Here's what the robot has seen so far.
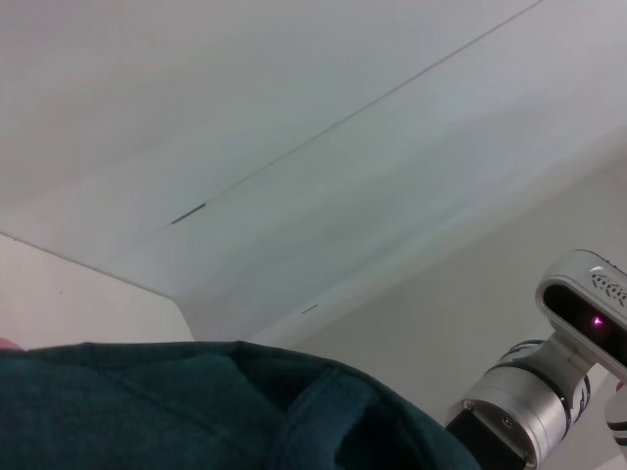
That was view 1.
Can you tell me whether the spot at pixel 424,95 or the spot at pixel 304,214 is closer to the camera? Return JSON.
{"result": "spot at pixel 424,95"}
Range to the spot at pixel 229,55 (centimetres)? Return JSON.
{"result_cm": 45.4}
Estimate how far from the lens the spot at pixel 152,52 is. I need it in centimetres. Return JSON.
{"result_cm": 41.5}
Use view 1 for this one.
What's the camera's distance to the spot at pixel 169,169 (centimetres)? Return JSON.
{"result_cm": 55.5}
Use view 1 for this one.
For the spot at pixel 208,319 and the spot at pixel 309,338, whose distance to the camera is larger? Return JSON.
{"result": "spot at pixel 309,338"}
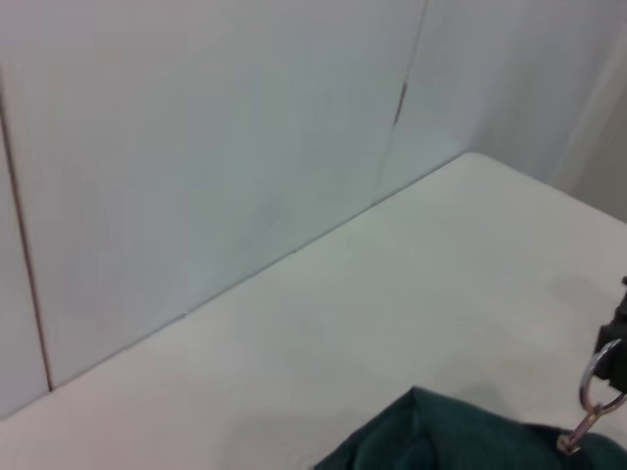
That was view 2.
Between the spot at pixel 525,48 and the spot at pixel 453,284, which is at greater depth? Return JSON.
{"result": "spot at pixel 525,48"}
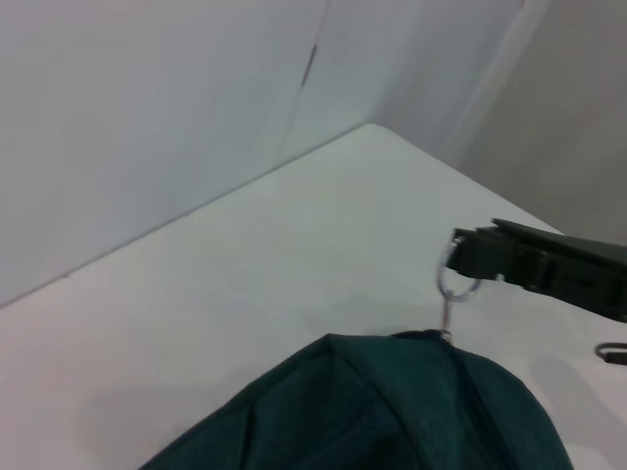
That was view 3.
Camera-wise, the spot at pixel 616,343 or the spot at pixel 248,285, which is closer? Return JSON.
{"result": "spot at pixel 248,285"}
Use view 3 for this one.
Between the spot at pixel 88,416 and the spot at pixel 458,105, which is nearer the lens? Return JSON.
{"result": "spot at pixel 88,416"}
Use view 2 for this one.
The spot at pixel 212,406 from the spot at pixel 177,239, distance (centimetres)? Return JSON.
{"result_cm": 12.1}
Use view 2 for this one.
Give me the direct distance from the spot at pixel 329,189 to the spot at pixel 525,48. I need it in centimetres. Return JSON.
{"result_cm": 34.4}
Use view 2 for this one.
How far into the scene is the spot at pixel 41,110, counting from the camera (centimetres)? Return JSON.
{"result_cm": 29.4}
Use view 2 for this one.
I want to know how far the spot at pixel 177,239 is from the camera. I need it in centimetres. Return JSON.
{"result_cm": 43.0}
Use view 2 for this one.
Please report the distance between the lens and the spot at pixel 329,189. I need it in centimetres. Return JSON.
{"result_cm": 55.8}
